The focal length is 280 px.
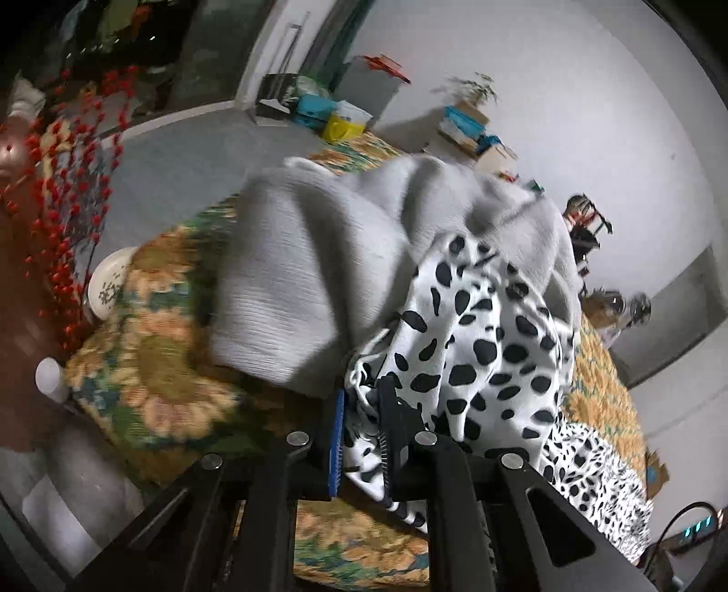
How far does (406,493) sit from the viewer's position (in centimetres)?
6.2

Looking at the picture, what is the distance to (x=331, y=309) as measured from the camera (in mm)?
128

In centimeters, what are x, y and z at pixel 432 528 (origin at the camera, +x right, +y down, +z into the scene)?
(1.5, 4.7, 4.7)

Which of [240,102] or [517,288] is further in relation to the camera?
[240,102]

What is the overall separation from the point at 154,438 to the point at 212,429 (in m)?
0.031

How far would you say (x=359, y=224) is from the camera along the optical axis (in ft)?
0.411

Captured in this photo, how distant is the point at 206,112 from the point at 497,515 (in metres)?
2.598

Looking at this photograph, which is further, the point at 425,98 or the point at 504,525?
the point at 425,98

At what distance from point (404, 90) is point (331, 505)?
298.0 centimetres

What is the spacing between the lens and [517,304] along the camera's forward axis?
0.135 metres

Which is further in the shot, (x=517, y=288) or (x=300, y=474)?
(x=517, y=288)

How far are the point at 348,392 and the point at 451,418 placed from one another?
5.2 cm

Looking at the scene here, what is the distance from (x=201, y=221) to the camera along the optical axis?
0.173 metres

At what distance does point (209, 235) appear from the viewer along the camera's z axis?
16.9 cm

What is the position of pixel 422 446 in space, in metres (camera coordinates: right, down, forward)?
(0.016, 0.037, 0.070)

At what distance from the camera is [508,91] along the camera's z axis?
1624 millimetres

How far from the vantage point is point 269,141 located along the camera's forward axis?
169.0 centimetres

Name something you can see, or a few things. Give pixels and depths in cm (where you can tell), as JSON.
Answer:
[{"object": "small white cylinder", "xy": [50, 378]}, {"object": "crumpled grey garment", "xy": [296, 273], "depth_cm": 12.5}, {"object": "plant", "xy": [478, 90], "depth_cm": 174.3}, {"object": "pale bowl", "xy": [109, 287]}]
